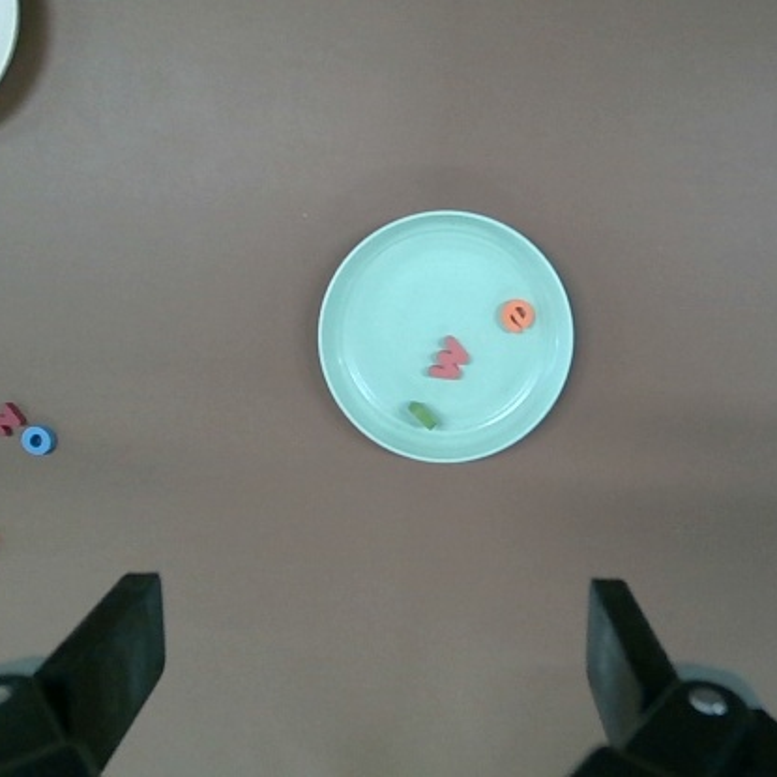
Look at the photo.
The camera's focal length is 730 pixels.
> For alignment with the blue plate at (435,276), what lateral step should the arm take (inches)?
right by 0.8 in
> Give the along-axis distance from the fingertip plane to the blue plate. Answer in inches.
16.7 in
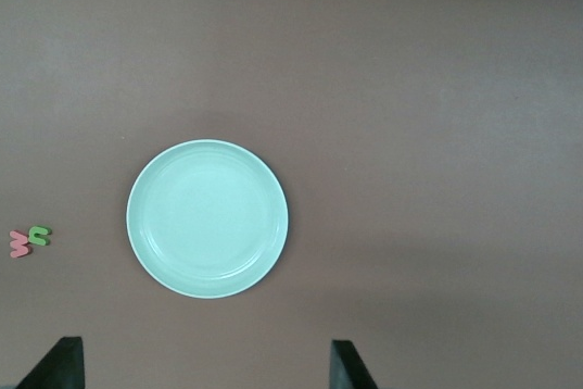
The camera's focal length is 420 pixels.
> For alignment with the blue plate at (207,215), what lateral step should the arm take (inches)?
left by 1.0 in
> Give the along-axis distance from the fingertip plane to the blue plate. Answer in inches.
14.7 in
